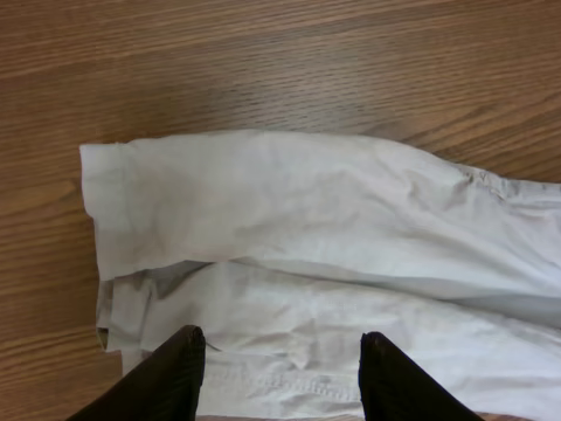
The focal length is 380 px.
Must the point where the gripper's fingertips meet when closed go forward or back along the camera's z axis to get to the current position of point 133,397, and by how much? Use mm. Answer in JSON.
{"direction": "back", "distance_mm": 35}

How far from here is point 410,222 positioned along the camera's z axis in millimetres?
328

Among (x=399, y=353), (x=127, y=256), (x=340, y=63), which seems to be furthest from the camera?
(x=340, y=63)

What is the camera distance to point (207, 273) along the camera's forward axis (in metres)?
0.307

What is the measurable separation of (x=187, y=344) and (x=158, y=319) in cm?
24.3

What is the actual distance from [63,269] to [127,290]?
0.201 ft

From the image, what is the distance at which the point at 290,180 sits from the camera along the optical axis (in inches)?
12.26

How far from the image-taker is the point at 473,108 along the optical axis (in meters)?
0.341

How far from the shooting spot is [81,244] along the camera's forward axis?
31.7 centimetres

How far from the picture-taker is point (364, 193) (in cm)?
32.0

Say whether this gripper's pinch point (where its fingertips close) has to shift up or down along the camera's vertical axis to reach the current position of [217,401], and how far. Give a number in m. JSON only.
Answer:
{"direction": "down", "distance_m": 0.131}

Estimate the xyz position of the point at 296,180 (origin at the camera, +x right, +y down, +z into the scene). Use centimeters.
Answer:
(1.3, -2.4, 31.2)

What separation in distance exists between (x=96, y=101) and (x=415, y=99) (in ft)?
0.884

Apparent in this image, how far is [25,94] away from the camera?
0.300 meters

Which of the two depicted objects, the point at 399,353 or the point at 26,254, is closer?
the point at 399,353

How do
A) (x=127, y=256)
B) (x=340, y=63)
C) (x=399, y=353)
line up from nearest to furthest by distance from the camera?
(x=399, y=353), (x=127, y=256), (x=340, y=63)

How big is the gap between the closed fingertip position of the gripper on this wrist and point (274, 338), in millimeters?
236

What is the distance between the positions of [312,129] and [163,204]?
0.139 metres

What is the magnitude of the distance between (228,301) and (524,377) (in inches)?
10.89

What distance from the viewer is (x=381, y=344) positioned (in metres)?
0.083

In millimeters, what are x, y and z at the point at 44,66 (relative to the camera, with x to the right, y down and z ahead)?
(-186, -114, 299)

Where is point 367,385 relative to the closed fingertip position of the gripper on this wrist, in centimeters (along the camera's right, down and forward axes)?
(2.0, 0.6, -0.9)

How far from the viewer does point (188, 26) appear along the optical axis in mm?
307

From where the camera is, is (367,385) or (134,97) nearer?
(367,385)

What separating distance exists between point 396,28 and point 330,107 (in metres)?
0.089

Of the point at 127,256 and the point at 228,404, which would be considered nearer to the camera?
the point at 127,256

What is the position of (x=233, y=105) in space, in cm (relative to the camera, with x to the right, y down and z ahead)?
(-3.9, -8.7, 31.8)
